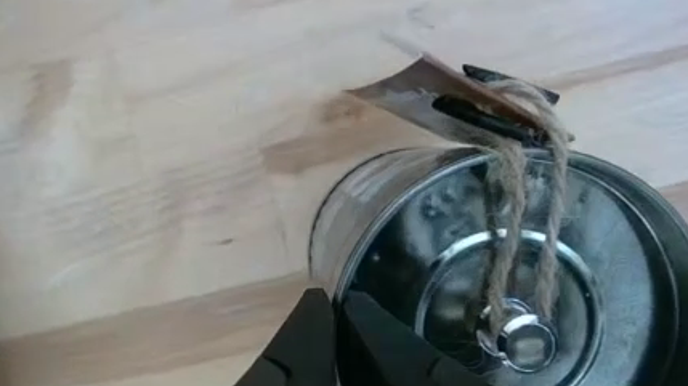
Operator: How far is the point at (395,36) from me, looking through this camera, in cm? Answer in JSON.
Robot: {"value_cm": 17.8}
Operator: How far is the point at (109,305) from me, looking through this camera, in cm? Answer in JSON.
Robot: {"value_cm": 17.5}
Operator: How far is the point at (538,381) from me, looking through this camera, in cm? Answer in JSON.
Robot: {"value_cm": 12.1}
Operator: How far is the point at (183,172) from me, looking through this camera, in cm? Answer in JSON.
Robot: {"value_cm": 17.4}
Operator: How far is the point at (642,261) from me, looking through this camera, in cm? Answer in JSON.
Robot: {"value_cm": 12.5}
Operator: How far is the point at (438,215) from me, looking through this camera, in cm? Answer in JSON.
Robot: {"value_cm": 11.6}
